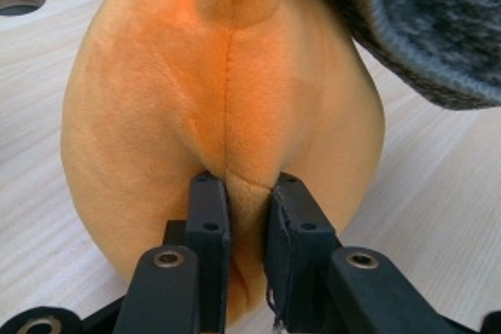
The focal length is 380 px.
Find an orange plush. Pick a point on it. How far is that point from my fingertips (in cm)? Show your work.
Where the fingertips would meet: at (244, 204), depth ≈ 11.2 cm
Orange plush: at (221, 85), depth ≈ 8.3 cm
Forward = object depth - fingertip depth = 8.3 - 11.2 = -2.9 cm
Right of the fingertips ≈ -0.8 cm
Down from the fingertips ≈ -2.8 cm
Straight-line distance = sqrt(forward^2 + right^2 + down^2) = sqrt((-2.9)^2 + (-0.8)^2 + (-2.8)^2) = 4.1 cm
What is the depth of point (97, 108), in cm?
9.4
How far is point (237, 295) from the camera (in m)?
0.101
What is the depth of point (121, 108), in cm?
9.0
